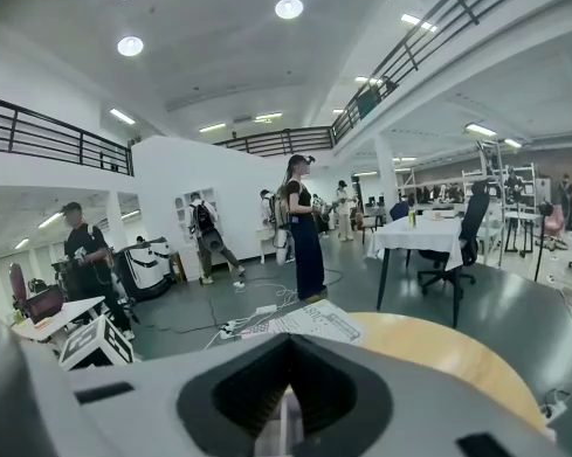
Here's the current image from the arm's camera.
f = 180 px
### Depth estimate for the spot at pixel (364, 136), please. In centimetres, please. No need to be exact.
The spot at pixel (364, 136) sits about 368 cm away.

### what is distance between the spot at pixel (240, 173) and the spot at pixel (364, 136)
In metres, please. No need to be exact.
I'd say 2.94 m.

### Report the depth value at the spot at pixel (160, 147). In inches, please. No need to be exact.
The spot at pixel (160, 147) sits about 138 in away.

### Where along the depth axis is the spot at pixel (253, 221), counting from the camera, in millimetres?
About 3910 mm from the camera.

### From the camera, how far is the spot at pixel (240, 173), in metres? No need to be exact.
Estimated at 3.84 m.

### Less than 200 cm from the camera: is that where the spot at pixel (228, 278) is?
Nope.

